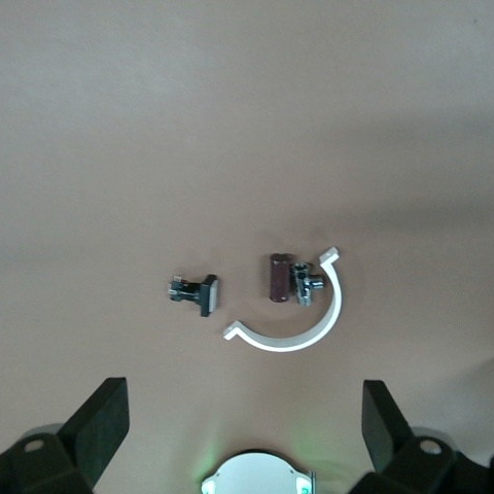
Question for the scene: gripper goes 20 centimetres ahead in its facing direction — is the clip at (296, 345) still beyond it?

yep

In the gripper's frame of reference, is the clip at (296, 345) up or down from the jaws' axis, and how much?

10.8 centimetres down

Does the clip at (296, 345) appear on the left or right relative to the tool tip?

right

